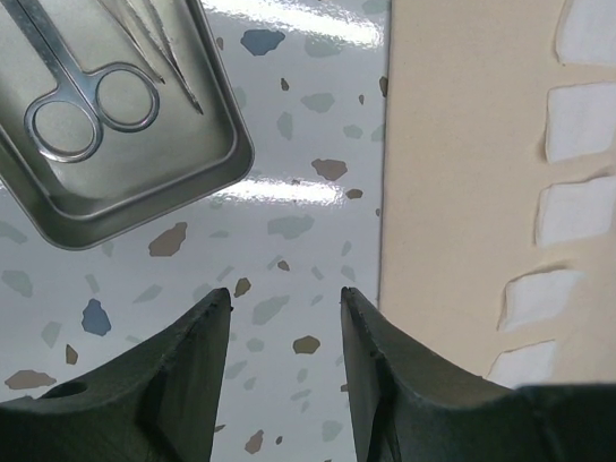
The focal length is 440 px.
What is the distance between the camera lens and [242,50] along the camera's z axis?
191 millimetres

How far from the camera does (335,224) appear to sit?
0.248m

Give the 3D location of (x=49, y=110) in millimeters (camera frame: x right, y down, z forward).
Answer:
(-102, -48, 172)

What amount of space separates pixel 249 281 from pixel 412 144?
117mm

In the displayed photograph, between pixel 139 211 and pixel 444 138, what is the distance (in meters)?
0.168

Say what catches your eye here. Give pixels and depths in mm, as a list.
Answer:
- tin (145, 188): 199 mm

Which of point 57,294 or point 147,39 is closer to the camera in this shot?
point 147,39

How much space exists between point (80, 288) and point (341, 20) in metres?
0.174

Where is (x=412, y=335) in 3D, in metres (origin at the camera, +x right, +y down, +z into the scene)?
(0.073, 0.073, 0.310)

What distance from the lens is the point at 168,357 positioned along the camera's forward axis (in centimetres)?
8.9

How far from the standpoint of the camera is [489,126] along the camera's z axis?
258mm

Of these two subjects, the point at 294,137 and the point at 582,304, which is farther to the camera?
the point at 582,304

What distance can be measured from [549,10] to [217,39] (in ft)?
0.612

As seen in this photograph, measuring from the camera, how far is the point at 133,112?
0.184 meters

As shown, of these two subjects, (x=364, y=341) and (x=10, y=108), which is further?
(x=10, y=108)

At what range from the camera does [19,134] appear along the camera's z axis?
6.77 inches

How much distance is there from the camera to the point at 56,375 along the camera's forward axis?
22.1 centimetres

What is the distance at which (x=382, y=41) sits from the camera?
0.698 ft
